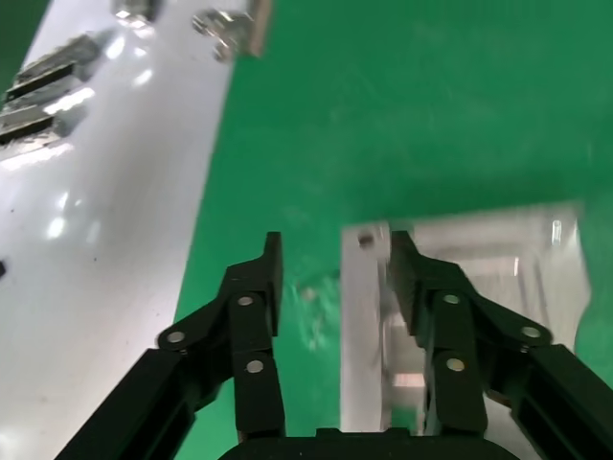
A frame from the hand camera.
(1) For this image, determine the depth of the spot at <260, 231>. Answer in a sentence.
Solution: The depth of the spot at <260, 231> is 26.3 cm.
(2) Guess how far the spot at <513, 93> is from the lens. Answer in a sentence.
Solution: From the lens, the spot at <513, 93> is about 23.5 cm away.
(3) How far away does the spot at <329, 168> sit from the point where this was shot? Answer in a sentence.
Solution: Measured from the camera, the spot at <329, 168> is 26.1 cm away.
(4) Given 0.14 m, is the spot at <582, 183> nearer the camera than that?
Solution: no
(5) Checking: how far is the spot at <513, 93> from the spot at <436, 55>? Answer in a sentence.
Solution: From the spot at <513, 93> to the spot at <436, 55> it is 5.8 cm.
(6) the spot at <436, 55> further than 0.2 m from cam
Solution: yes
